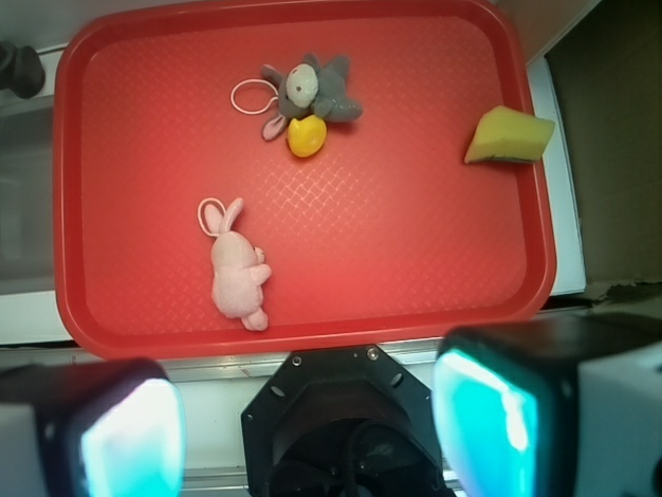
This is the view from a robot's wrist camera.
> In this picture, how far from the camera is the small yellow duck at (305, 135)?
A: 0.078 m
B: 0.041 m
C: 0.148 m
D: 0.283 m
D: 0.283 m
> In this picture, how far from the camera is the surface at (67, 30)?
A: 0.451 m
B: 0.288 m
B: 0.288 m
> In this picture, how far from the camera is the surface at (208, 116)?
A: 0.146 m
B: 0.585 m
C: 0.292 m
C: 0.292 m
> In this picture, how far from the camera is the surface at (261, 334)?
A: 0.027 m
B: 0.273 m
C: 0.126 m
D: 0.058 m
B: 0.273 m
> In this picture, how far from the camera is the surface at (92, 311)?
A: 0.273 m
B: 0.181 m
A: 0.273 m
